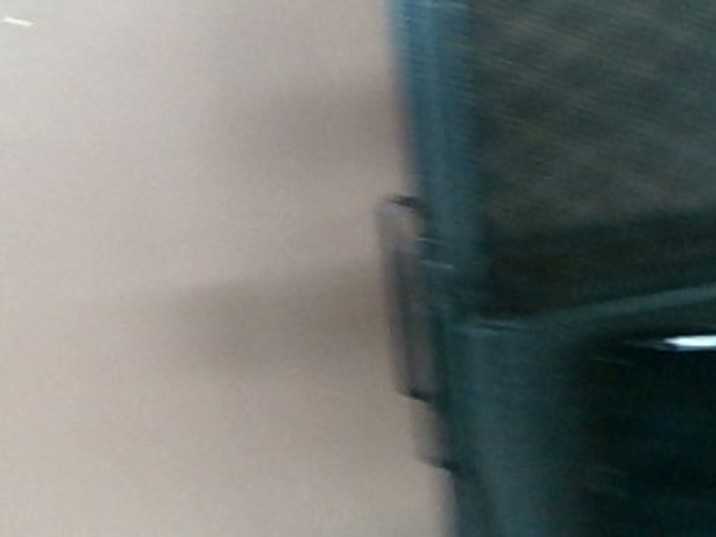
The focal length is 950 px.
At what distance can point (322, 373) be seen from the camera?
42.8 centimetres

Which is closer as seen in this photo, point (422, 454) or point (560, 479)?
point (560, 479)

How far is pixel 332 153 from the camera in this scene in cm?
40.1

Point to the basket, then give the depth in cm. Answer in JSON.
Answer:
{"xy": [690, 449], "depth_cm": 30.7}

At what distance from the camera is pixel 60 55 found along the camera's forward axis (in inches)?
14.80

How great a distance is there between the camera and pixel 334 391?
0.431 m

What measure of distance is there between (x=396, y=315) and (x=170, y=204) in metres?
0.110

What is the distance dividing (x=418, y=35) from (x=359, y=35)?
0.072 m

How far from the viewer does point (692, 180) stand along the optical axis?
0.423 meters

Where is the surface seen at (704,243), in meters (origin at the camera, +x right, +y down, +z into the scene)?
(0.146, -0.011, 0.433)

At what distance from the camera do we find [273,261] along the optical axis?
0.411 metres

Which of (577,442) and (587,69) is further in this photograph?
(587,69)

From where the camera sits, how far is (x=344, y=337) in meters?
0.425

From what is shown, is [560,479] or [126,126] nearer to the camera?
[560,479]

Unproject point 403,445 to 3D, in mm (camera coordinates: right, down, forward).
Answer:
(19, 80, 443)

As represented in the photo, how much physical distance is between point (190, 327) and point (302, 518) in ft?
0.352

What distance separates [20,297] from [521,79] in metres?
0.232

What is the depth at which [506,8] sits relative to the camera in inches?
15.39
